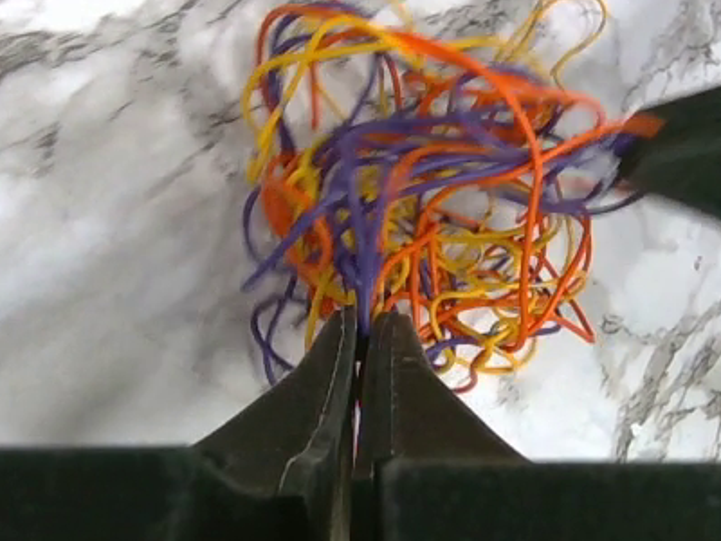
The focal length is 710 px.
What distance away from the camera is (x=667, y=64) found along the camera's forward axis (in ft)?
0.961

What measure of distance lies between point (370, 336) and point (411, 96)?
0.108 meters

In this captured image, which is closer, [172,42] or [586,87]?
[172,42]

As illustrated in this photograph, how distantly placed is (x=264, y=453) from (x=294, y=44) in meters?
0.141

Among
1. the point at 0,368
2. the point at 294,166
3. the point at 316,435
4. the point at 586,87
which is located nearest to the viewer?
the point at 316,435

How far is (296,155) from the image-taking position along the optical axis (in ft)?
0.628

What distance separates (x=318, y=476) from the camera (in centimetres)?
6.7

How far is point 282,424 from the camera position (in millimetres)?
88

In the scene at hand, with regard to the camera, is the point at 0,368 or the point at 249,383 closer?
the point at 0,368

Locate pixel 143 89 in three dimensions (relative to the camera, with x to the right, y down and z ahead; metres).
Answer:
(-0.052, -0.044, 0.171)

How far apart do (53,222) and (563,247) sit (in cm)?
17.6

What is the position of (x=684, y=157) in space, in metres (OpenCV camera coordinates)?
(0.072, -0.025, 0.152)

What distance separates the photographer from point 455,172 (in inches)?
6.98

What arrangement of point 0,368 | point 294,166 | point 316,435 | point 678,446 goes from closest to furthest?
point 316,435 → point 0,368 → point 294,166 → point 678,446

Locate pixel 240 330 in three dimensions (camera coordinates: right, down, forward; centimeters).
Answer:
(-3.2, 1.6, 19.1)

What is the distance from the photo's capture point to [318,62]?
19.7 centimetres

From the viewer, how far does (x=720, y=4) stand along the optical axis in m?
0.314

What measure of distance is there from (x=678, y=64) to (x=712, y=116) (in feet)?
0.552

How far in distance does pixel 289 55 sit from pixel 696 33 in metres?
0.212

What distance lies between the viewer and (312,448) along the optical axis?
8.0 cm

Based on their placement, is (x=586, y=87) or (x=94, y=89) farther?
(x=586, y=87)

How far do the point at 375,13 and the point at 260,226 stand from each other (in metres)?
0.073

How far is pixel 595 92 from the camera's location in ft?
0.875
